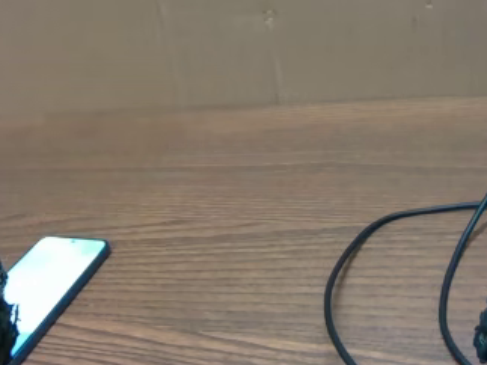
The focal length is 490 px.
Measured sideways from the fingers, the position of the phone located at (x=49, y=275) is 17.1 cm to the left.
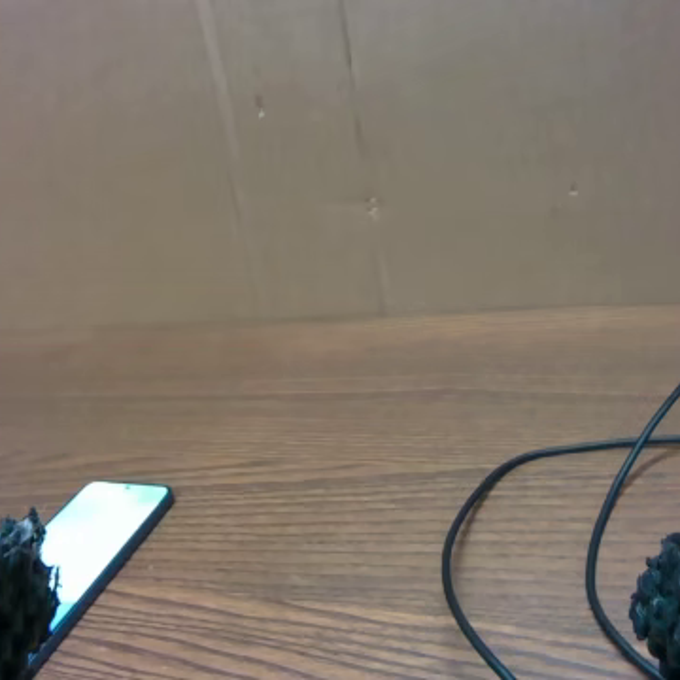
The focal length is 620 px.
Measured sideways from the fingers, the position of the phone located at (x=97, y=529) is 17.1 cm to the left.
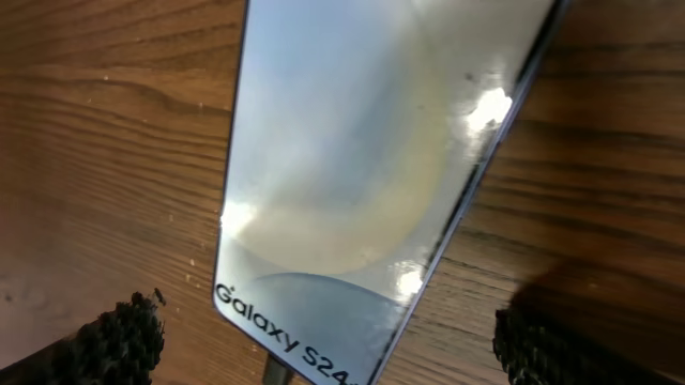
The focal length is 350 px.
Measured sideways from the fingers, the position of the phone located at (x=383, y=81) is 1.1 cm to the right.
